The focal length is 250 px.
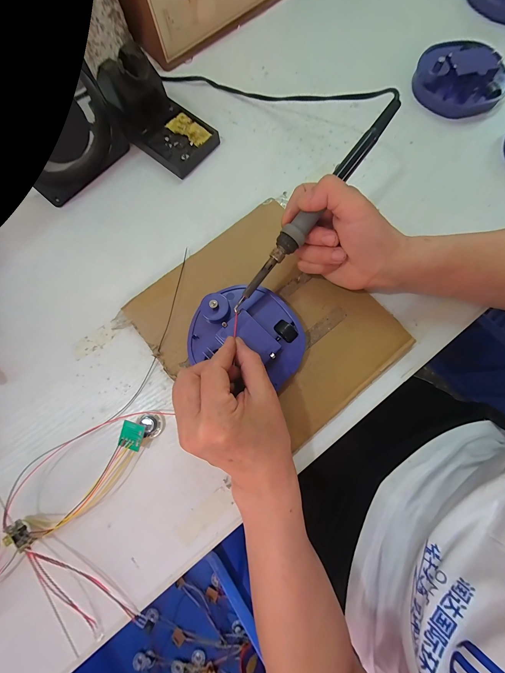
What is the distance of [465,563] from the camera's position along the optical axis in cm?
17.5

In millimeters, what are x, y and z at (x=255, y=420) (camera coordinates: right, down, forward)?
(3, 59, 178)

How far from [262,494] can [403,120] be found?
44.8cm

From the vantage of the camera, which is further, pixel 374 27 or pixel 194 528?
pixel 374 27

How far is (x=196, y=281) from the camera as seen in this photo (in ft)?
0.90

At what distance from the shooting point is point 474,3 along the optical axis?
0.35 m

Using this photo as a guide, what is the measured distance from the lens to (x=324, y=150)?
31.4 cm

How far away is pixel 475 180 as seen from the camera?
11.90 inches

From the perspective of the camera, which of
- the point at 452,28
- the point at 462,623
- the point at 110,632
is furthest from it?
the point at 452,28

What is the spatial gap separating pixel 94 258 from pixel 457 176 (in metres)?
0.45

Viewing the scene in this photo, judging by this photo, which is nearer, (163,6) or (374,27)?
(163,6)

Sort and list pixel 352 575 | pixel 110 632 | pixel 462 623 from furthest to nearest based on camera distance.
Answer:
pixel 352 575 > pixel 110 632 > pixel 462 623

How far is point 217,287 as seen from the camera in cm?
27.3

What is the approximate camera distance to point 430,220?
0.31 metres

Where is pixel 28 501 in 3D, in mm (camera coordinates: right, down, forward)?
(-209, 154, 236)

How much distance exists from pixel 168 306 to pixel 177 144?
21.1 cm

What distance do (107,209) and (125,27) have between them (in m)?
0.25

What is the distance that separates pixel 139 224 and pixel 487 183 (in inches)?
16.65

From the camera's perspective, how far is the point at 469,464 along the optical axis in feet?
0.87

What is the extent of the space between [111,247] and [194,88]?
244 mm

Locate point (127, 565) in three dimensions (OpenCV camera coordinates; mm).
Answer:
(-112, 206, 227)

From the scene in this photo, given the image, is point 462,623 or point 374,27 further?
point 374,27

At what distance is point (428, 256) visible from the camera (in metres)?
0.21
